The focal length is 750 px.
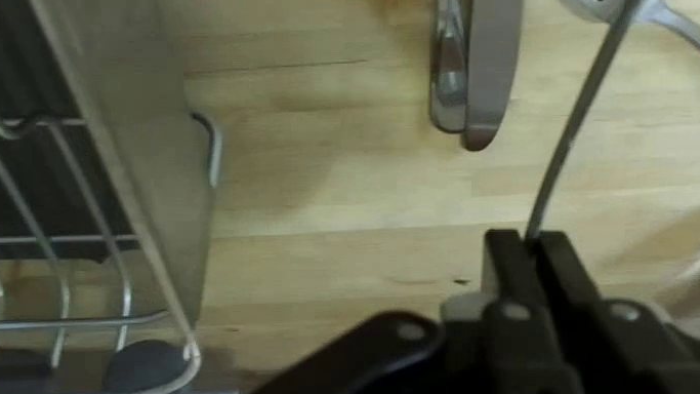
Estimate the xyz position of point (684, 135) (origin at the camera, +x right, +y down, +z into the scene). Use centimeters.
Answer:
(16.7, -3.1, 36.9)

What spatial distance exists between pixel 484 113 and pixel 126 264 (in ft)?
0.605

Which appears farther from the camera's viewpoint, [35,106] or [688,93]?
[688,93]

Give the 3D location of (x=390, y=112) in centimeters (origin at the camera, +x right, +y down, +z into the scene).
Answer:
(2.0, -4.0, 35.7)

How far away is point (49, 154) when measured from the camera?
12.02 inches

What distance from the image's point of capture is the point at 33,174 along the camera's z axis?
0.315 m

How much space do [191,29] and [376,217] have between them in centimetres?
15.1

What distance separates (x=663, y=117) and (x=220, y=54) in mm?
212

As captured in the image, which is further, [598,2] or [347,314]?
[347,314]

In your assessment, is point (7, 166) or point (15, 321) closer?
point (7, 166)

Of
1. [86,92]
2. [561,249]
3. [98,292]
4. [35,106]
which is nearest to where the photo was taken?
[561,249]

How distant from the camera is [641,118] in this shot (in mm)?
360

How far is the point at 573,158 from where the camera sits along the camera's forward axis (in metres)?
0.382

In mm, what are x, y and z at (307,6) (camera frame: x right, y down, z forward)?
(-17, -78, 311)

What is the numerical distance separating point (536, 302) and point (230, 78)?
238 millimetres

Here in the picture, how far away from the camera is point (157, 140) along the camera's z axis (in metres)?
0.249

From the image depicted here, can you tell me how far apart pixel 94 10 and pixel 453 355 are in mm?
133

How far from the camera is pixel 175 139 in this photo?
0.278 meters

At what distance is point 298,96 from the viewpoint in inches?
13.77

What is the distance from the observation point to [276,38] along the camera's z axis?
0.324 meters

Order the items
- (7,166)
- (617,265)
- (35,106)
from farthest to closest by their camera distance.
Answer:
(617,265) → (7,166) → (35,106)

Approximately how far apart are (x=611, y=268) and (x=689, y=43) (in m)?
0.173

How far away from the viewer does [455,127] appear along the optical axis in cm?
35.9
